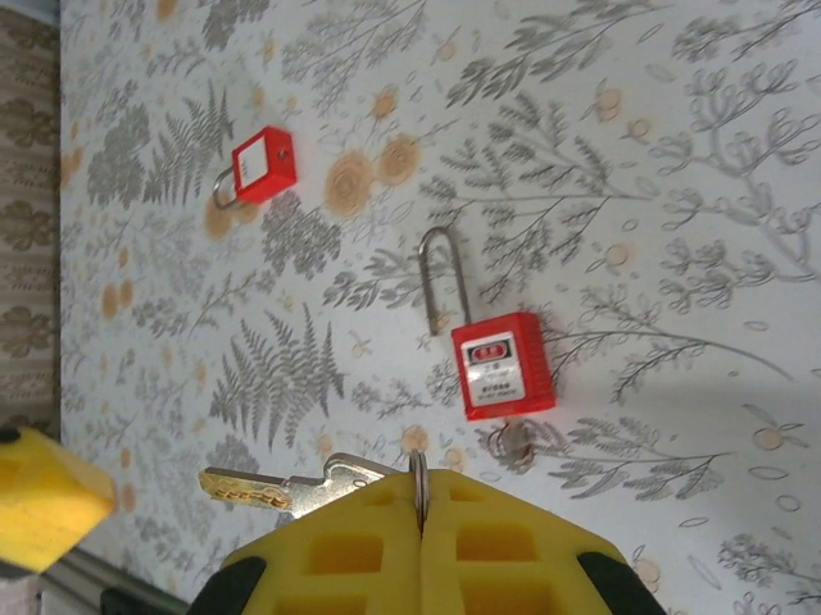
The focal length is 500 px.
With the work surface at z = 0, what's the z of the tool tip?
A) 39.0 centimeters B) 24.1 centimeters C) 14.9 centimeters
C) 14.9 centimeters
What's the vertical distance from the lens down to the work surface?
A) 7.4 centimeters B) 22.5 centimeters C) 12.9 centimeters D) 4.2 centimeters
B) 22.5 centimeters
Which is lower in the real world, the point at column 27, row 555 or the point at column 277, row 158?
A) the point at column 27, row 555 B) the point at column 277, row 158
B) the point at column 277, row 158
